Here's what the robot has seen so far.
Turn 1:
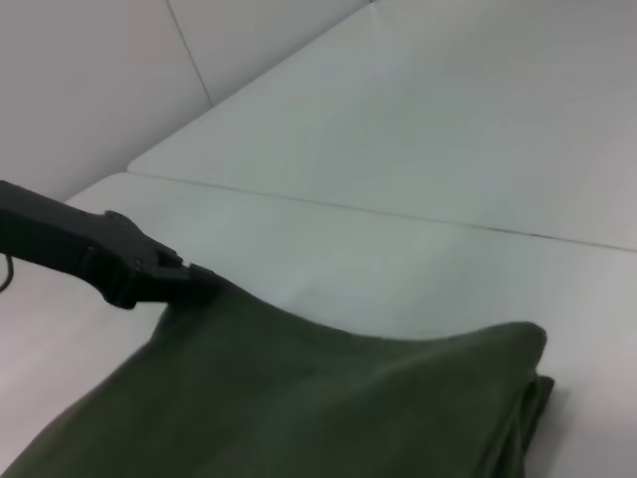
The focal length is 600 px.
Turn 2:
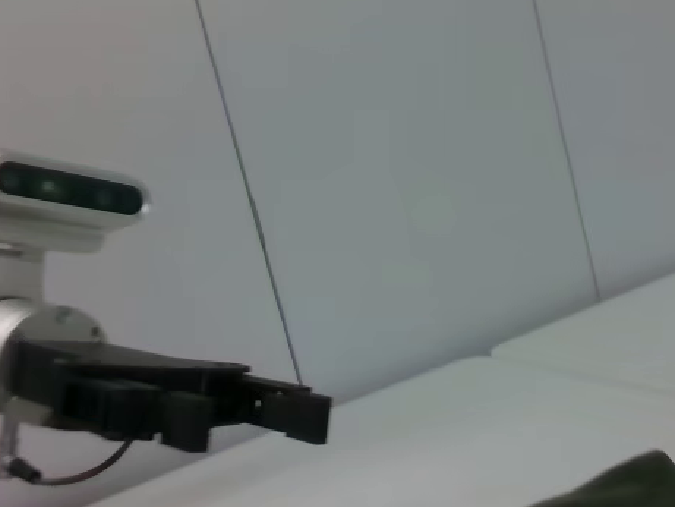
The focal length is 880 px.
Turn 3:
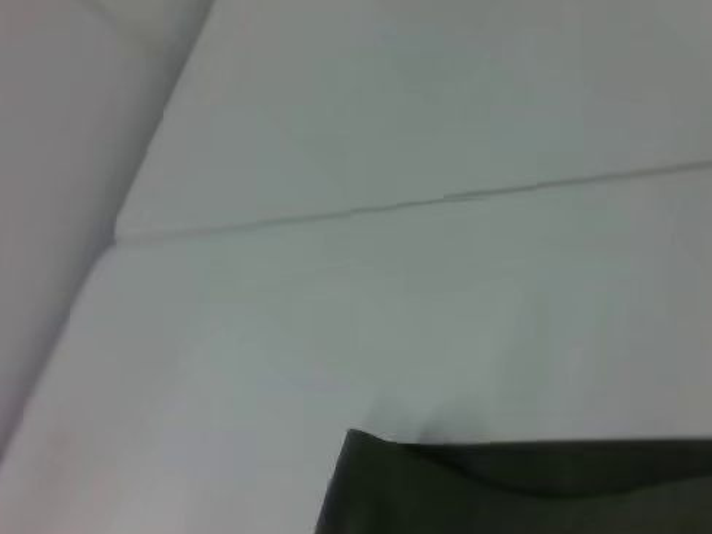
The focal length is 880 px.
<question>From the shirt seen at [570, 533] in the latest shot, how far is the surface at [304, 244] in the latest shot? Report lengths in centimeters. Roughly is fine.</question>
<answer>28 centimeters.</answer>
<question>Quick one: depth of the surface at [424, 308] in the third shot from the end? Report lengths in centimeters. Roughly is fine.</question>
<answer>39 centimeters.</answer>
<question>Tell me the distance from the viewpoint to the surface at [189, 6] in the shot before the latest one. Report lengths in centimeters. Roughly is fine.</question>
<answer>88 centimeters.</answer>
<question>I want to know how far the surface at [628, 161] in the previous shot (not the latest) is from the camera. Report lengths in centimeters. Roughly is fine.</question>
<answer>108 centimeters.</answer>
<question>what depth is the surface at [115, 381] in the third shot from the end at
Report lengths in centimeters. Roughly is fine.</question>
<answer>41 centimeters.</answer>
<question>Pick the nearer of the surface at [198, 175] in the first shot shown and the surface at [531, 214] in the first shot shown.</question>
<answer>The surface at [531, 214] in the first shot shown.</answer>
